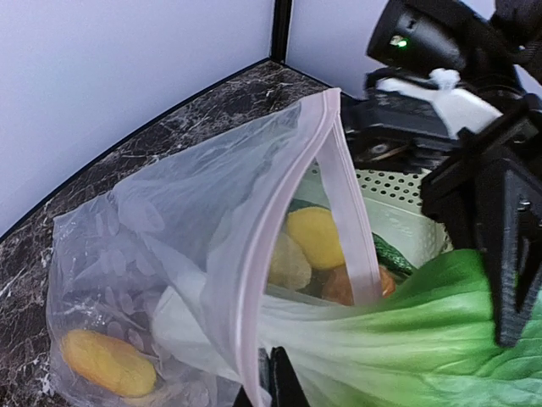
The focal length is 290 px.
Which has the larger depth value, the spot at pixel (x=445, y=187) or the spot at pixel (x=99, y=69)? Reply in plain English.
=> The spot at pixel (x=99, y=69) lies farther out.
Quick check: how far is the spot at pixel (x=296, y=248) from the spot at pixel (x=445, y=187) in centimeters? Reply in plain English.
=> Looks like 18.9 centimeters.
Let me know the depth of the spot at pixel (x=235, y=24). (Unit: centimeters) Reply in plain English.
=> The depth is 52.6 centimeters.
Using depth, how far is the spot at pixel (x=483, y=287) from the spot at pixel (x=91, y=365) in centimeters? Reply in plain English.
=> The distance is about 29.4 centimeters.
The spot at pixel (x=235, y=24) and the spot at pixel (x=322, y=289): distance in centimeters? Reply in plain English.
=> Approximately 53.4 centimeters.
